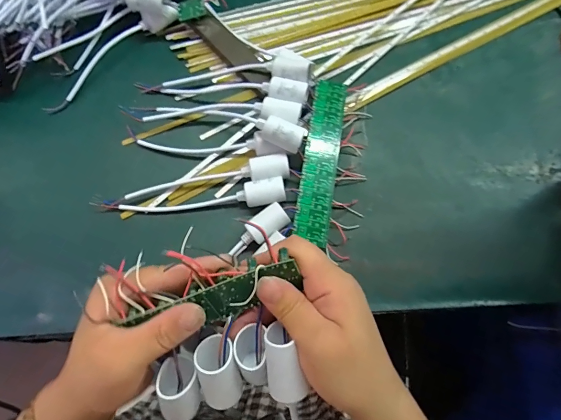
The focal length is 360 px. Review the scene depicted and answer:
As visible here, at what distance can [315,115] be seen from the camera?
16.76 inches

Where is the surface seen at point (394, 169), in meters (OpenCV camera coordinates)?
(0.136, -0.049, 0.430)

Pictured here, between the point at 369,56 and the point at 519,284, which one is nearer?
the point at 519,284

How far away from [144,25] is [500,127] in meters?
0.465

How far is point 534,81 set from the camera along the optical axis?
47.3cm

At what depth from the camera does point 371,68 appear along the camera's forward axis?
0.466 meters

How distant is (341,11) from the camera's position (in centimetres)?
48.6

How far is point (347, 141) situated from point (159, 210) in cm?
23.1

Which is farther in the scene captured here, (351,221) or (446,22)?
(446,22)

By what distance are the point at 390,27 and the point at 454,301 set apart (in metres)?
0.355

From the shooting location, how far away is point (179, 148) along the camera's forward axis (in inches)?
17.02

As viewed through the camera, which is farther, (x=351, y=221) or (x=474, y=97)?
(x=474, y=97)

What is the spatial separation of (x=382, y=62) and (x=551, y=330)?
63.6cm

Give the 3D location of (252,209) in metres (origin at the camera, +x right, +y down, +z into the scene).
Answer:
(-0.032, 0.000, 0.406)

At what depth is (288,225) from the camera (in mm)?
390

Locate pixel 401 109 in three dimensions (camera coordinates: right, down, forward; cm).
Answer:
(15.2, -12.6, 45.4)

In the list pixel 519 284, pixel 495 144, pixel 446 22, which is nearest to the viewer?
pixel 519 284

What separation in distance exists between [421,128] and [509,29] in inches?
8.26

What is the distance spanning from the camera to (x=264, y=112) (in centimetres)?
40.3

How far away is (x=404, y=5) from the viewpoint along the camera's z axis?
48.2 cm

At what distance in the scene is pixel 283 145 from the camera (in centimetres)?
38.7

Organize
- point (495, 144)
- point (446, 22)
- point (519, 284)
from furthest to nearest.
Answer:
point (446, 22)
point (495, 144)
point (519, 284)

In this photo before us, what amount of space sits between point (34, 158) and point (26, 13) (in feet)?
0.544
